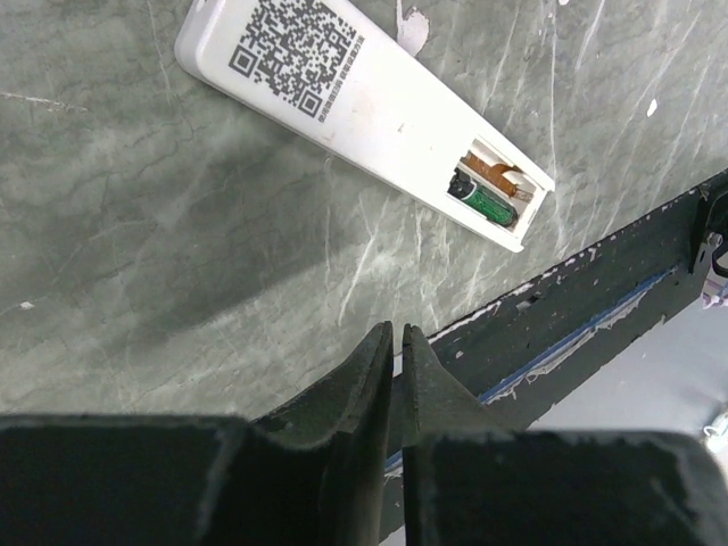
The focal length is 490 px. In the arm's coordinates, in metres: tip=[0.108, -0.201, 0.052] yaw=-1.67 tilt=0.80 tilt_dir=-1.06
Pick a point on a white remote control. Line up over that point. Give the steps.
White remote control: at (296, 56)
Spot straight below the gripper: (322, 280)
Gap right in the picture ≈ -0.015 m
Gap up in the picture ≈ 0.077 m
Picture right, in the arm's axes = (cos(yaw), sin(yaw)) = (cos(-1.67), sin(-1.67)) = (-0.099, -0.995)
Picture up, in the arm's axes = (-sin(yaw), cos(yaw)) = (0.995, -0.099)
Move = gap right × picture right + gap up × picture up = -0.015 × (-0.099, -0.995) + 0.077 × (0.995, -0.099) = (0.078, 0.007) m
New position = tip + move = (0.108, -0.201) + (0.078, 0.007) = (0.186, -0.194) m
Distance to move = √(0.078² + 0.007²) = 0.078 m
Lined up before the move (within 0.02 m)? 0.078 ≥ 0.02, so no
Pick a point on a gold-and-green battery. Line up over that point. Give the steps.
Gold-and-green battery: at (466, 190)
Spot straight below the gripper: (322, 280)
Gap right in the picture ≈ 0.050 m
Gap up in the picture ≈ 0.029 m
Picture right, in the arm's axes = (cos(yaw), sin(yaw)) = (cos(-1.67), sin(-1.67)) = (-0.099, -0.995)
Picture up, in the arm's axes = (-sin(yaw), cos(yaw)) = (0.995, -0.099)
Move = gap right × picture right + gap up × picture up = 0.050 × (-0.099, -0.995) + 0.029 × (0.995, -0.099) = (0.024, -0.053) m
New position = tip + move = (0.108, -0.201) + (0.024, -0.053) = (0.132, -0.254) m
Distance to move = √(0.024² + (-0.053)²) = 0.058 m
Lined up before the move (within 0.02 m)? 0.058 ≥ 0.02, so no
